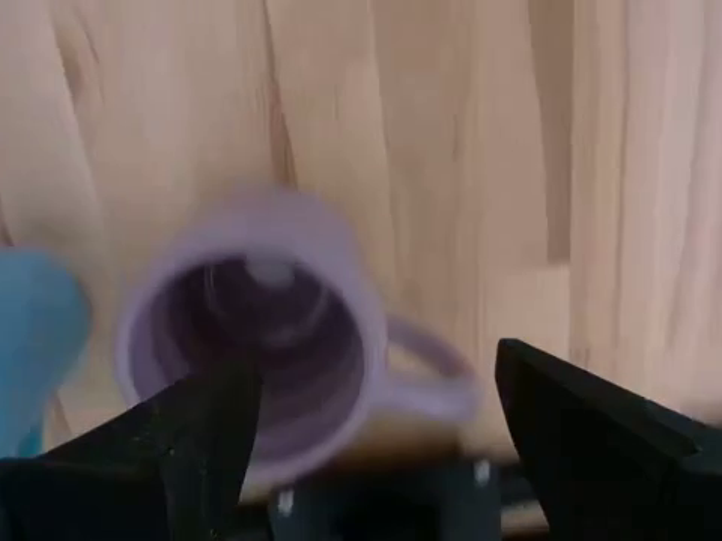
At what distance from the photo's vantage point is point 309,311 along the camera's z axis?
0.796ft

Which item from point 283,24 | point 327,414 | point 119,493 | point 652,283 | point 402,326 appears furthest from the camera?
point 652,283

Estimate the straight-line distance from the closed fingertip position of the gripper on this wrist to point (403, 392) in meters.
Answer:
0.055

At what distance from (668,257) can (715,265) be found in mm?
29

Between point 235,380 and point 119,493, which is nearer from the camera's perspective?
point 119,493

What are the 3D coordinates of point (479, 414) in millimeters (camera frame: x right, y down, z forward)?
(67, 82, 280)

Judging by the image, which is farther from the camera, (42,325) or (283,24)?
(283,24)

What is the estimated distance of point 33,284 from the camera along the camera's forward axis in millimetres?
197

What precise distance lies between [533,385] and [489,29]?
190 mm

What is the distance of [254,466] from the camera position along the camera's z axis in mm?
149

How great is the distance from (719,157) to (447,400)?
0.673ft

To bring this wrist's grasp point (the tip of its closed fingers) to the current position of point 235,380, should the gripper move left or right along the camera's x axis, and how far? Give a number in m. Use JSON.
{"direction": "left", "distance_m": 0.027}

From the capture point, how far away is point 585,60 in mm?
235

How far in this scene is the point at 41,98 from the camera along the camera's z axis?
0.209 m

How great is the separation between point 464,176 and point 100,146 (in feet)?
0.563

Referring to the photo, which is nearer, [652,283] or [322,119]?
[322,119]

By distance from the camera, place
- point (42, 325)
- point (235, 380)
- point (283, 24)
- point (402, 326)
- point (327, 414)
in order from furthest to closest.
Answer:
point (402, 326) → point (283, 24) → point (42, 325) → point (327, 414) → point (235, 380)

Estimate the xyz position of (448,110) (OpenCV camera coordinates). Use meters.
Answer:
(0.041, -0.076, 0.233)

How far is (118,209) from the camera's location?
225 millimetres

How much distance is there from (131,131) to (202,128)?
3.2 centimetres

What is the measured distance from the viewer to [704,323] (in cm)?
28.2

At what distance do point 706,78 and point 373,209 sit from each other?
17.4 centimetres

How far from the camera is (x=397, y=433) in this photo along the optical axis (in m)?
0.276

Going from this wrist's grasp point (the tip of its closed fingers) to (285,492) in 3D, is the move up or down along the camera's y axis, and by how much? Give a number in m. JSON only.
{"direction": "down", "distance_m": 0.099}

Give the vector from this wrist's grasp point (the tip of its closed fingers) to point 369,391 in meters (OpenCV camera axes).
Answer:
(-0.003, 0.017, 0.037)

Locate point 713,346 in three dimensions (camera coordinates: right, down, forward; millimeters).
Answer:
(203, 44, 287)

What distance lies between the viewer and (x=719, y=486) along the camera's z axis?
5.4 centimetres
